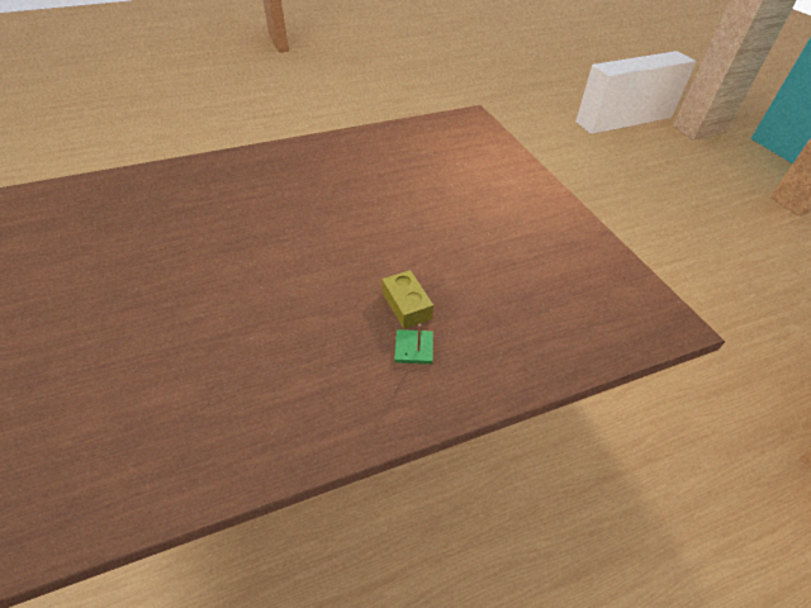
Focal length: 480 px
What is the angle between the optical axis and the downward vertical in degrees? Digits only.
42
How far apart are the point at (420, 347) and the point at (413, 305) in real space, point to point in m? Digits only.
0.08
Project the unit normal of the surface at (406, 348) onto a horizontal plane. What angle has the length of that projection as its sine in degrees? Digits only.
0
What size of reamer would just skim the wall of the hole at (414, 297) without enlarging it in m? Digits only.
0.03
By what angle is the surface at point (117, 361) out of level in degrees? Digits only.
0
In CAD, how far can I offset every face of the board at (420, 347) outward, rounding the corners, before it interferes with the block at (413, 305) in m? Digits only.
0.01
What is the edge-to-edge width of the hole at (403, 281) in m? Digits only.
0.03
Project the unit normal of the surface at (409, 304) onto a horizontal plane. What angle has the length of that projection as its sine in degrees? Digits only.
6
